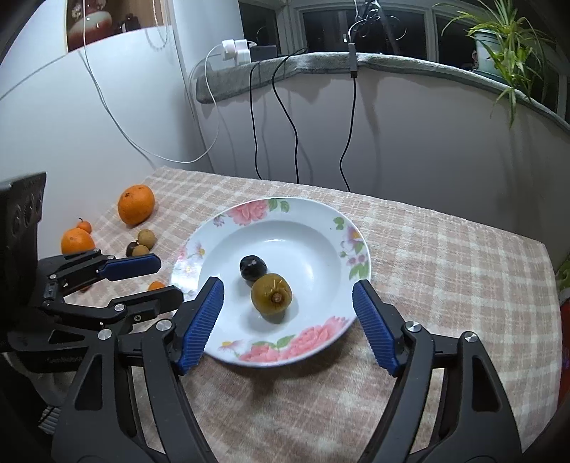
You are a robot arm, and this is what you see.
Would you say the checked worktop at (445, 256) lies more than 400 mm from where the camera is? (yes/no)
Answer:
No
Would you say the kiwi at (271, 293) lies more than 60 mm from where the camera is? (yes/no)
Answer:
Yes
Would you say the spot at pixel (196, 166) lies more than 1000 mm from where the camera is? (yes/no)
Answer:
No
Would you say the dark plum at (253, 268) lies more than 98 mm from where the camera is? (yes/no)
Answer:
Yes
Would you say the spot at pixel (465, 137) lies more than 700 mm from where the camera is? (yes/no)
Answer:
No
